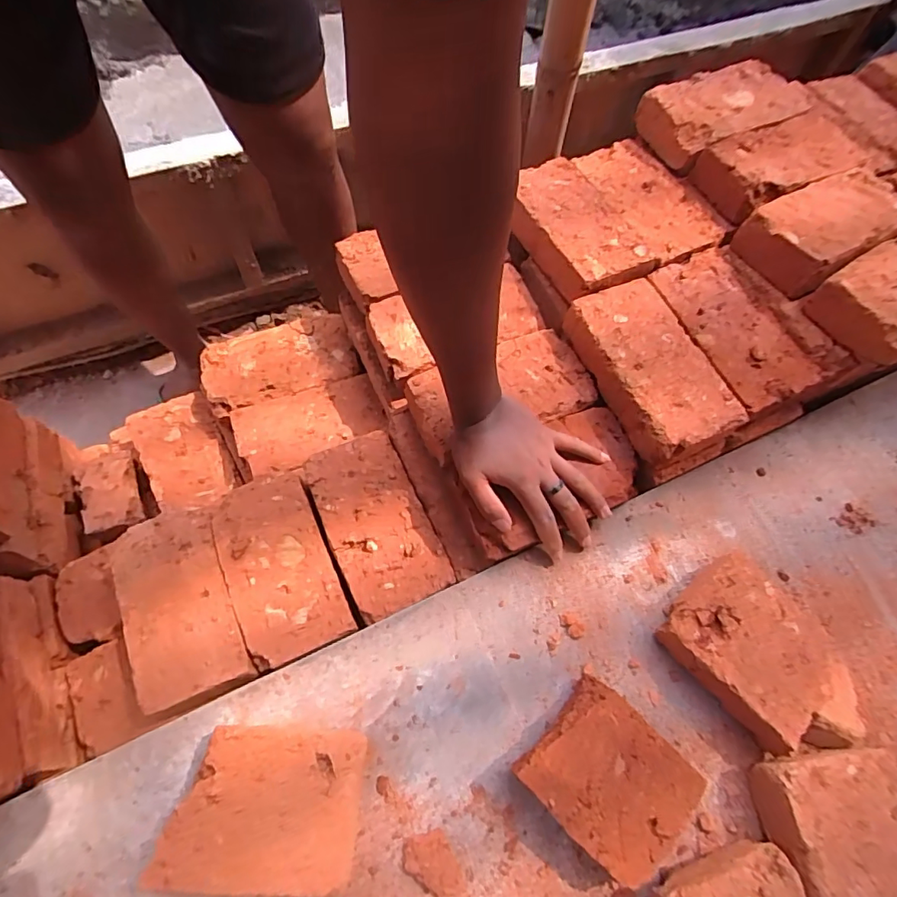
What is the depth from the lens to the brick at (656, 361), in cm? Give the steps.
Opposite edges: (602, 290), (701, 450)
Physical span across the view ≈ 20.5 cm
Span in the image = sqrt((701 - 602)^2 + (450 - 290)^2) = 188 px
Focal length ≈ 520 px
Distance from the camera = focal length * physical span / span in the image = 520 * 20.5 / 188 = 56.7 cm
